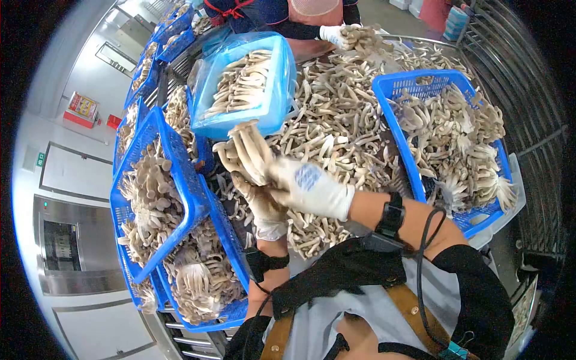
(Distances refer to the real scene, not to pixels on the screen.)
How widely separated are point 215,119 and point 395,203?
53.7 centimetres

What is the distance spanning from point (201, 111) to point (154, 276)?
0.811m

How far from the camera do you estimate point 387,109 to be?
46.5 cm

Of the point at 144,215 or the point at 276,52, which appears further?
the point at 276,52

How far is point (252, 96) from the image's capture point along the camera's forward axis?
50.7cm

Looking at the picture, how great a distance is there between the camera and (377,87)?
48.3 centimetres

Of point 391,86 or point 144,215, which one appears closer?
point 144,215

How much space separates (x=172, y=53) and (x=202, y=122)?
1703 millimetres

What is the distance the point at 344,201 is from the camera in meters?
0.268

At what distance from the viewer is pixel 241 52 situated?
2.025 ft

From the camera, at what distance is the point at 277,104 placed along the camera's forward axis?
0.544 metres

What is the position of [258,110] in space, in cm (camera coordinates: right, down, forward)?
(-9.9, -21.1, 48.3)

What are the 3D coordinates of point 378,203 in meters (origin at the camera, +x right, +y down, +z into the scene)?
(0.135, 0.029, 0.272)

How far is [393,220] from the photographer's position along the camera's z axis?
0.251m

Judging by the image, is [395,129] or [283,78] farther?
[283,78]

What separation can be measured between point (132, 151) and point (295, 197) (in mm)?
720

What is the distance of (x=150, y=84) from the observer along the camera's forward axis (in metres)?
1.219

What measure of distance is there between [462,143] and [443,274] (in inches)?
22.05

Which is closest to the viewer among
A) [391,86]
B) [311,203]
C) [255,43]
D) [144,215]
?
[311,203]

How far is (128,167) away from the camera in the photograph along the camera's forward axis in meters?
0.547

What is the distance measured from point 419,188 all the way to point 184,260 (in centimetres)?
86.0

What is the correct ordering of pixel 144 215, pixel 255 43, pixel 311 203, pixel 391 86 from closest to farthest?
pixel 311 203 < pixel 144 215 < pixel 391 86 < pixel 255 43

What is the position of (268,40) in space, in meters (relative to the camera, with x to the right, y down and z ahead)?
(-0.098, -0.566, 0.551)
